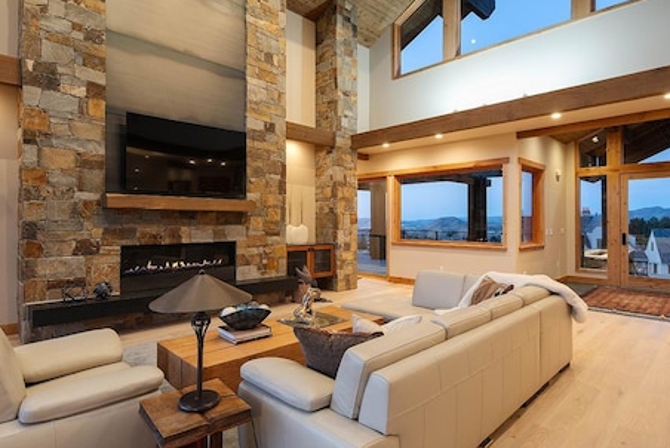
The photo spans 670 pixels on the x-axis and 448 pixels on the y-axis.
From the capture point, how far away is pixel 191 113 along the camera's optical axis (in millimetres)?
5195

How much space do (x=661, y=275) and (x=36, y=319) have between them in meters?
9.30

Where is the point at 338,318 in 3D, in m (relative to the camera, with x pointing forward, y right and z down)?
(3.56, 0.03, 0.84)

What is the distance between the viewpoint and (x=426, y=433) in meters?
1.72

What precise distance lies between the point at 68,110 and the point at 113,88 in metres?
0.59

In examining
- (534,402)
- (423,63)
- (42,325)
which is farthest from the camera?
(423,63)

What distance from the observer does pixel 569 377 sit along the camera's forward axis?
127 inches

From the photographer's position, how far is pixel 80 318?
4043 millimetres

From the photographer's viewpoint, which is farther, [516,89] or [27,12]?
[516,89]

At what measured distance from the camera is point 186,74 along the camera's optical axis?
5.15m

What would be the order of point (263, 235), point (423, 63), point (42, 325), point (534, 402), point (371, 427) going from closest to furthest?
point (371, 427), point (534, 402), point (42, 325), point (263, 235), point (423, 63)

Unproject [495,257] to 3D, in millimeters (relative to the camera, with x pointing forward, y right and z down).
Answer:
(6688, 2709, 563)

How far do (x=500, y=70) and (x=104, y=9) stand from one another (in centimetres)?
570

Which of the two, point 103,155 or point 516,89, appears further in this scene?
point 516,89

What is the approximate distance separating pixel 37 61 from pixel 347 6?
198 inches

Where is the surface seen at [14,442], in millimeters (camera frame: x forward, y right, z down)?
(1578, -1281, 873)

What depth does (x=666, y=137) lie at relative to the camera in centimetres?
705

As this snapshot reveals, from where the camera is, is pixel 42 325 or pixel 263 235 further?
pixel 263 235

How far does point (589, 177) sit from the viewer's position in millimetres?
7970

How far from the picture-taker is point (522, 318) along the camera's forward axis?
254 centimetres

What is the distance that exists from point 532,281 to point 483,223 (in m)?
3.94

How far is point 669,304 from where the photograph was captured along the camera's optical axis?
5800 millimetres

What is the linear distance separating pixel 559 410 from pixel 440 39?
671 centimetres
